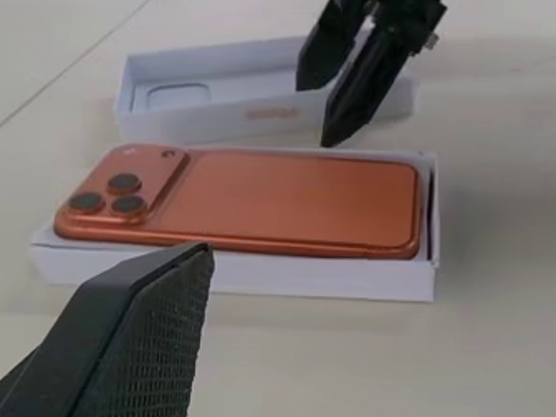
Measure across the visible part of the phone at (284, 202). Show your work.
Actual size ≈ 15.3 cm
Opposite edges: (77, 189), (422, 212)
Size in the image = √((422 - 77)² + (212 - 189)²) = 346 px
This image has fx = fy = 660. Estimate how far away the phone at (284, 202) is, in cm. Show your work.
Depth = focal length × actual size / size in the image = 660 × 15.3 / 346 = 29.2 cm
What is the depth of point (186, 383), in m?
0.09
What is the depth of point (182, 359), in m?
0.09
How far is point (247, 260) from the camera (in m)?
0.27
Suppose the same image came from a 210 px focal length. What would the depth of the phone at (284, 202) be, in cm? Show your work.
Depth = focal length × actual size / size in the image = 210 × 15.3 / 346 = 9.3 cm
